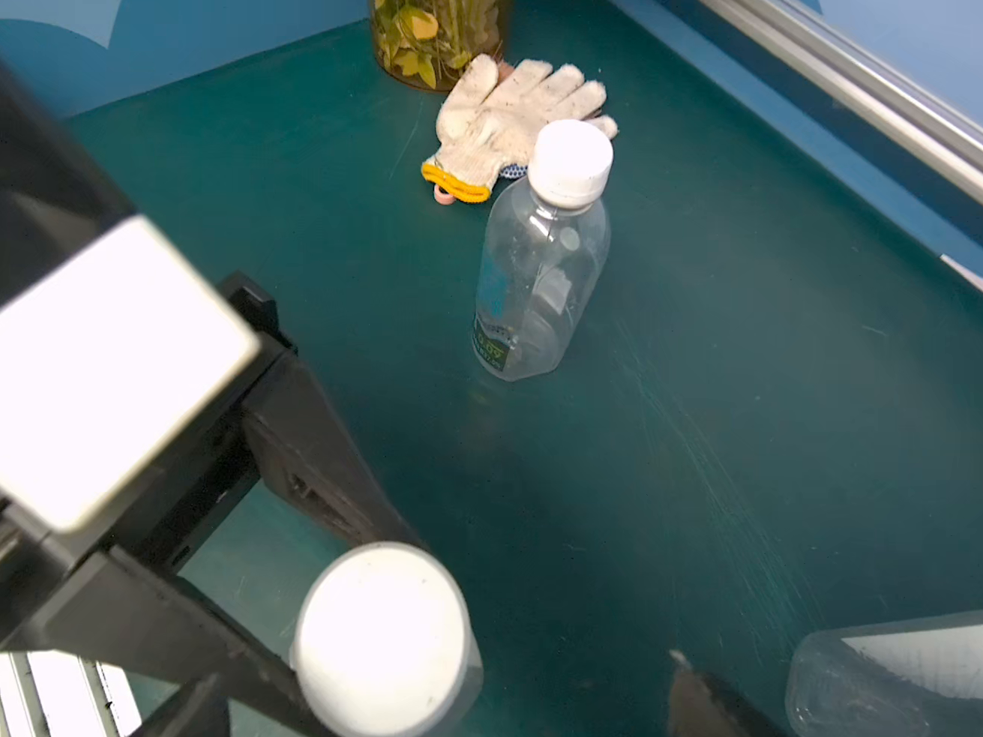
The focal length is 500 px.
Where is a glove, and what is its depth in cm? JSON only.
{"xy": [495, 117], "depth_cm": 47.5}
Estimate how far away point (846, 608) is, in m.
0.331
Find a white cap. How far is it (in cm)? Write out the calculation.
Location: (570, 166)
Opposite edges: (556, 205), (584, 123)
Size in pixels = sqrt((584 - 556)^2 + (205 - 123)^2) = 87 px
Actual size ≈ 4.2 cm
Depth = focal length * actual size / size in pixels = 500 * 4.2 / 87 = 24.1 cm
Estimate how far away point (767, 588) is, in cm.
33.3
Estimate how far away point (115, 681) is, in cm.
28.4
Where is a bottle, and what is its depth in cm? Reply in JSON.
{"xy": [544, 245], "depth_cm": 27.2}
